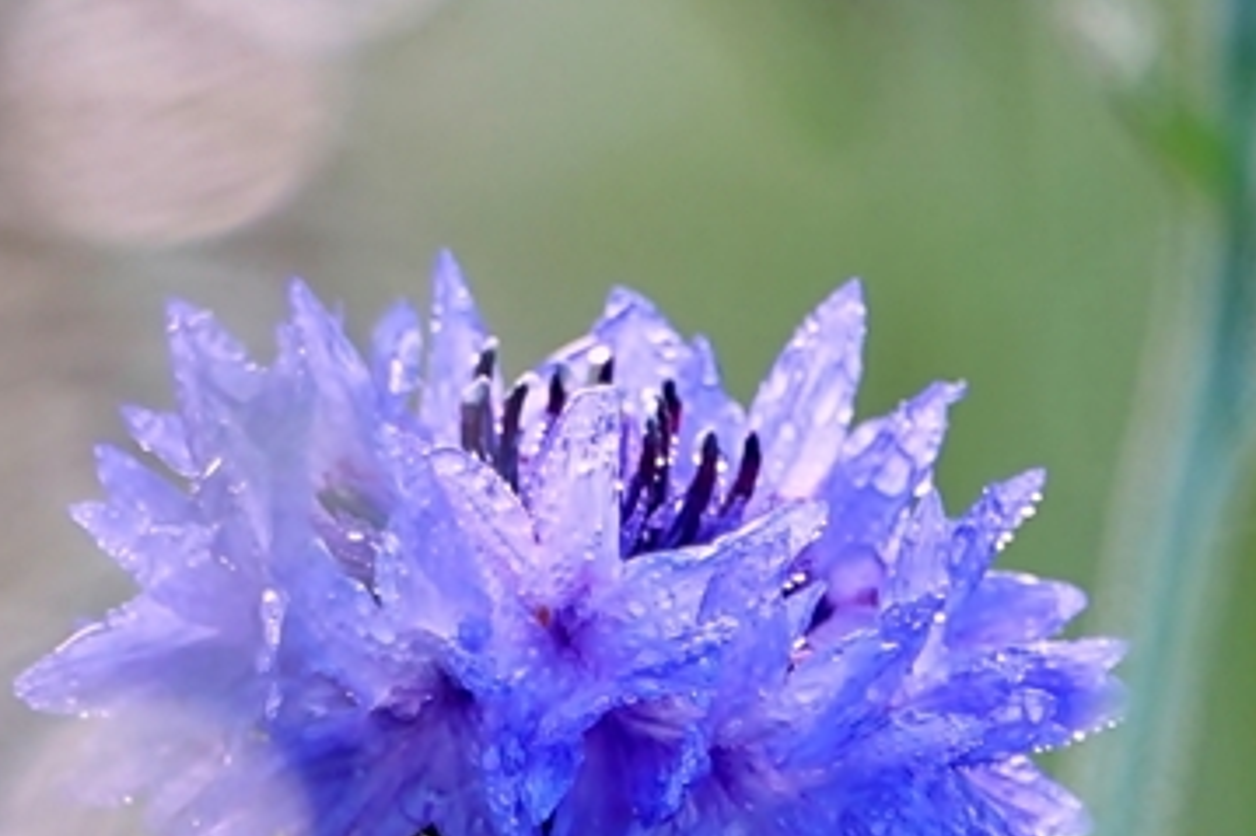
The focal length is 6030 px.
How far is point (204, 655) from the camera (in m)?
0.207
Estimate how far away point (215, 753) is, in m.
0.207
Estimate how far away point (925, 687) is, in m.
0.206
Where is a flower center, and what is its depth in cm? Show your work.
Location: (638, 456)
Edge pixels: (463, 400), (750, 505)
Span in the image = √((750 − 463)² + (505 − 400)²) = 306 px
Actual span ≈ 1.1 cm
Distance = focal length × actual span / span in the image = 6030 × 1.1 / 306 = 21.7 cm
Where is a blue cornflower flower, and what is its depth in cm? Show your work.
Location: (589, 655)
Edge pixels: (96, 540), (1072, 806)
Span in the image = √((1072 − 96)² + (806 − 540)²) = 1012 px
Actual span ≈ 3.4 cm
Distance = focal length × actual span / span in the image = 6030 × 3.4 / 1012 = 20.3 cm
